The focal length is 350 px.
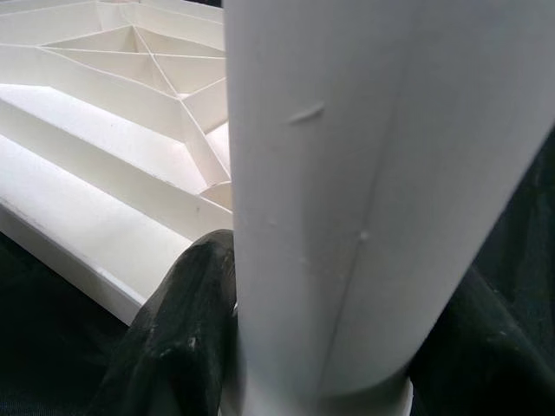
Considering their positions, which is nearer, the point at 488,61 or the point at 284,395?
the point at 488,61

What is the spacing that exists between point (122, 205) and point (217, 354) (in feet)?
0.476

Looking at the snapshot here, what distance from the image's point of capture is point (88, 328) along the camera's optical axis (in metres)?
0.136

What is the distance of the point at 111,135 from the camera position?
0.742ft

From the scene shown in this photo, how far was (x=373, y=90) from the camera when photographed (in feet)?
0.151

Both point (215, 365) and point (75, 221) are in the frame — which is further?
point (75, 221)

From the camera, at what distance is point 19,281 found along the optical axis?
14.8 centimetres

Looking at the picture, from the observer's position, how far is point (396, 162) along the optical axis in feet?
0.163

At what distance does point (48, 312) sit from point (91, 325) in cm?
1.9

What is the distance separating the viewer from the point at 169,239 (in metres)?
0.170

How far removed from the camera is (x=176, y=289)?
0.204 ft

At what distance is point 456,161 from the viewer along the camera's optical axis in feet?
0.165

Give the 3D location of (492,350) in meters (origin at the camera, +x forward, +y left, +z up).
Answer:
(0.054, -0.033, -0.023)

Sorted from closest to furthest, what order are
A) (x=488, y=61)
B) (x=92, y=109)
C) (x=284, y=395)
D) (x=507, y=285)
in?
(x=488, y=61), (x=284, y=395), (x=507, y=285), (x=92, y=109)

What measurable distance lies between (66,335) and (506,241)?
0.681 ft

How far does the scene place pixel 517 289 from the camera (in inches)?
6.20

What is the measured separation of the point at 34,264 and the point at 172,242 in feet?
0.198

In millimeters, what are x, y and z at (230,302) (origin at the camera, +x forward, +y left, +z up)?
(67, 9, -19)

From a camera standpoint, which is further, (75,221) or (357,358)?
(75,221)

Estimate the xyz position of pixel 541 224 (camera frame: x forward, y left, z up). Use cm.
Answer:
(18.9, -14.3, -1.1)

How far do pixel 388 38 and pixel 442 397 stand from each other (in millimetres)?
57

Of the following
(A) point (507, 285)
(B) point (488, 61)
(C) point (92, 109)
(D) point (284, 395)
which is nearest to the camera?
(B) point (488, 61)
